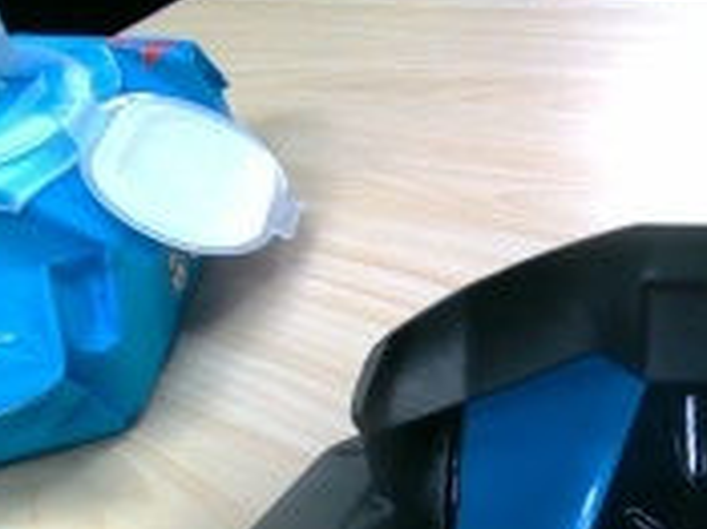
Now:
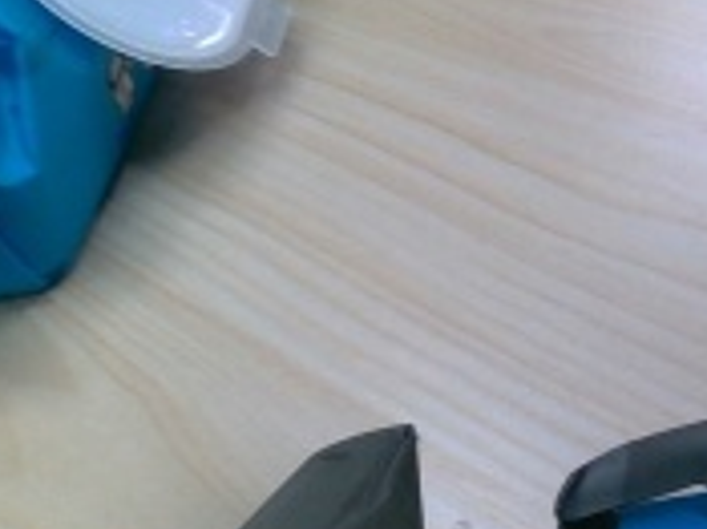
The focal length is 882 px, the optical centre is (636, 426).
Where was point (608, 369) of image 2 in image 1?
hidden
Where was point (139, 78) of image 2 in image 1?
[189, 266]
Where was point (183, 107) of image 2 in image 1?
[223, 284]
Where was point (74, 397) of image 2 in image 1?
[152, 505]
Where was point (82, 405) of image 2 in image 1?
[159, 510]
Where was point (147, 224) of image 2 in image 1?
[200, 374]
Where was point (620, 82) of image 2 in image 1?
[560, 227]
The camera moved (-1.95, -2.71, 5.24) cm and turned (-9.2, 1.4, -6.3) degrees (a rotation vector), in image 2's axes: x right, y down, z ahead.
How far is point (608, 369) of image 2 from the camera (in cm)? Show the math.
Same point in image 1: hidden, so can't triangulate
Depth ≈ 18.4 cm
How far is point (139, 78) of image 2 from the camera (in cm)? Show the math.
Same point in image 1: (189, 266)
Lens distortion: small
Corrected for the turn = (189, 266) rotated by (9.2, -1.4, 6.3) degrees = (169, 58)
Disparity in x = 169 - 139 = 30 px
Pixels from centre = 169 - 636 = -467 px
Depth = (focal length × move right - pixels from centre × move ahead) / disparity = (882 × (-1.95) - (-467) × 5.24) / 30 = (-1719.9 - (-2447.08)) / 30 = 727.18 / 30 = 24.2 cm
